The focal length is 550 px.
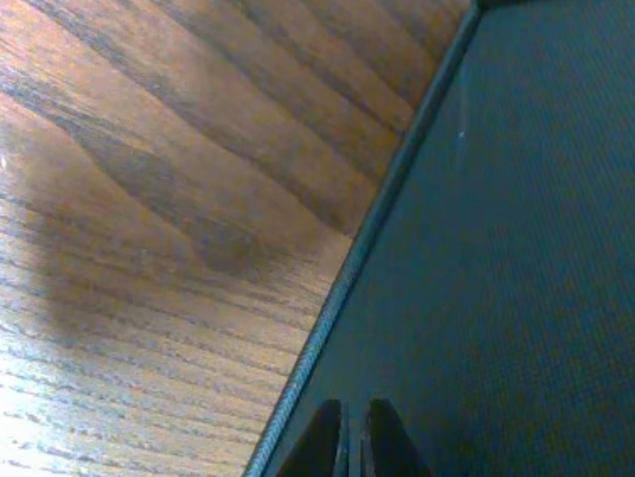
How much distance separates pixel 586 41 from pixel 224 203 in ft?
0.255

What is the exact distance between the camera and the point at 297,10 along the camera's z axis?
0.379 feet

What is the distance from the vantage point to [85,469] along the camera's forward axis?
11.8 cm

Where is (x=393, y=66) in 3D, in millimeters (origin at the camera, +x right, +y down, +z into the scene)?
(18, -41, 129)

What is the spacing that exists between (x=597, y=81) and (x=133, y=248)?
9.2 cm

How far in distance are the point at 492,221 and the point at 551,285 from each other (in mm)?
21

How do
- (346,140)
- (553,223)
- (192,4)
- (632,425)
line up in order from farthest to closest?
1. (346,140)
2. (192,4)
3. (553,223)
4. (632,425)

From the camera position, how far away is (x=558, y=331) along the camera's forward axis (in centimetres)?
7.7

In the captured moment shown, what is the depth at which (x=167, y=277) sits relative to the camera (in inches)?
4.58

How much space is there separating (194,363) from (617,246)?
89 millimetres

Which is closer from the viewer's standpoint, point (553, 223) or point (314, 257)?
point (553, 223)

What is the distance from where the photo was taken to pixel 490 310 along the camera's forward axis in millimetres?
90

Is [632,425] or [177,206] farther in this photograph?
[177,206]

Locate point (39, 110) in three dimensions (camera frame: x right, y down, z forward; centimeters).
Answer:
(-4.9, -2.3, 9.9)

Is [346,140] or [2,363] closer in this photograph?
[2,363]

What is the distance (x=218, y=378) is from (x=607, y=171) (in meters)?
0.092

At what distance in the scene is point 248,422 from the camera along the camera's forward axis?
13.3cm

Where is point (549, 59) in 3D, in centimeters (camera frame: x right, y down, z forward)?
(4.5, -3.5, 10.3)

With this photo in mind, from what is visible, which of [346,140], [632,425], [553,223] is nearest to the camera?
[632,425]

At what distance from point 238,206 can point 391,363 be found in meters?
0.046

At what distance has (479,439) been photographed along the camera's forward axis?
81 mm

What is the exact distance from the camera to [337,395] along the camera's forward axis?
0.389ft

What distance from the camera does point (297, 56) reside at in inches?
4.64
